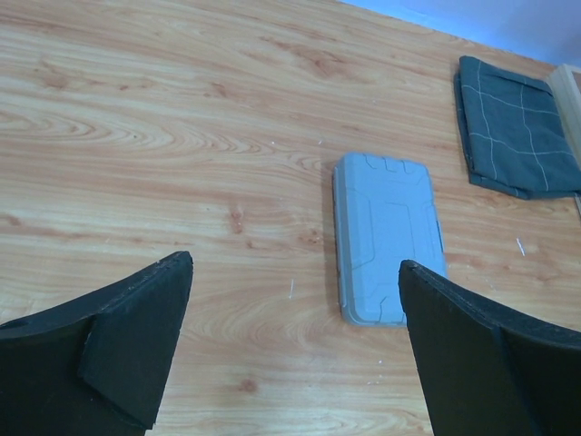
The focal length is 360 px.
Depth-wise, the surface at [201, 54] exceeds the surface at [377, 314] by 4.7in.
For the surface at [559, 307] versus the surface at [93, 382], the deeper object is the surface at [559, 307].
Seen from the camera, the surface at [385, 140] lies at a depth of 19.8in.
